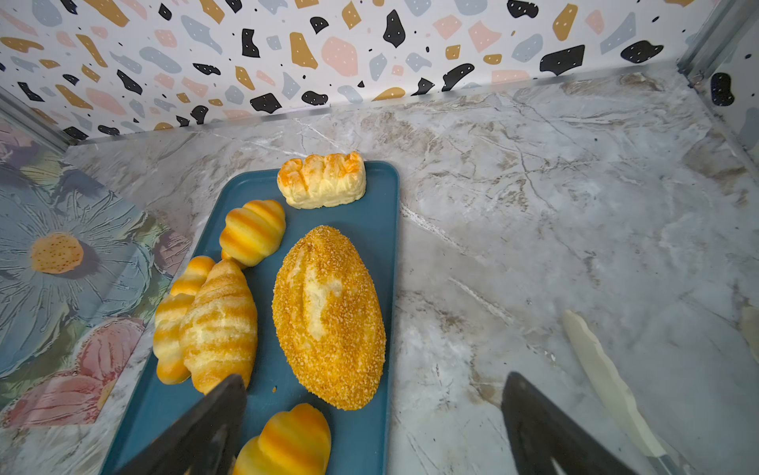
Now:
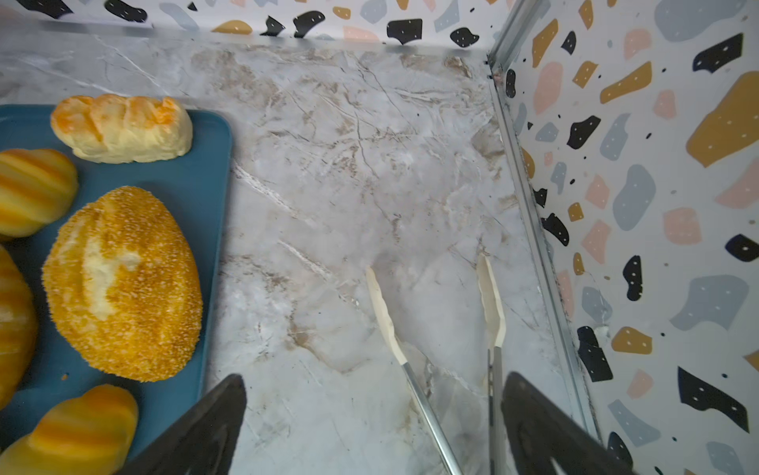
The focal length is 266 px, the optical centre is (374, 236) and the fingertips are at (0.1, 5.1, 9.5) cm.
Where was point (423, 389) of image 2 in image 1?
out of view
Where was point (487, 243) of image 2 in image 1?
[749, 293]
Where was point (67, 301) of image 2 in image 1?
[293, 318]
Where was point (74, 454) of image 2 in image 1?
[291, 469]
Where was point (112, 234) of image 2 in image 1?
[323, 263]
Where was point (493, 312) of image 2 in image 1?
out of view
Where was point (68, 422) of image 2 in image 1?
[287, 435]
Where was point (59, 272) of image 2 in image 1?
[290, 293]
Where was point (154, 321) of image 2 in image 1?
[354, 347]
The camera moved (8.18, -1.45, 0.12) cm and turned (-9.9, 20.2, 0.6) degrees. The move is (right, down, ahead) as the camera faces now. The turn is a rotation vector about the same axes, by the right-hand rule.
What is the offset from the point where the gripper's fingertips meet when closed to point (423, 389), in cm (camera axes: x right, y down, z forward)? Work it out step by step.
Match in image 1: out of view, so can't triangulate
Depth by eye ≈ 26.1 cm
Right of the camera ≈ 4.9 cm
Down from the camera ≈ 14.0 cm
Offset = (right, down, depth) - fingertips = (4.9, 14.0, 26.1) - (0.1, 5.1, 9.5) = (4.8, 8.9, 16.6) cm
Between the fingers? no
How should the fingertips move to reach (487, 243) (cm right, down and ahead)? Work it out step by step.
Match in image 1: (749, 293)
Lens distortion: small
With the camera's turn undone = (749, 293) rotated by (9.9, -20.2, -0.6) degrees = (554, 234)
Disparity in x = 554 - 487 = 67 px
Pixels from centre = 554 - 374 = 180 px
Depth = (focal length · move right - pixels from centre · move ahead) / disparity = (266 · 8.18 - 180 · 0.12) / 67 = (2175.88 - 21.6) / 67 = 2154.28 / 67 = 32.2 cm
Right of the camera = (x - centre x) · depth / focal length = (487 - 374) · 32.2 / 266 = 13.7 cm
Down from the camera = (y - centre y) · depth / focal length = (243 - 236) · 32.2 / 266 = 0.8 cm
Offset = (right, down, depth) - fingertips = (13.7, 0.8, 32.2) - (0.1, 5.1, 9.5) = (13.6, -4.3, 22.7) cm
Between the fingers? no
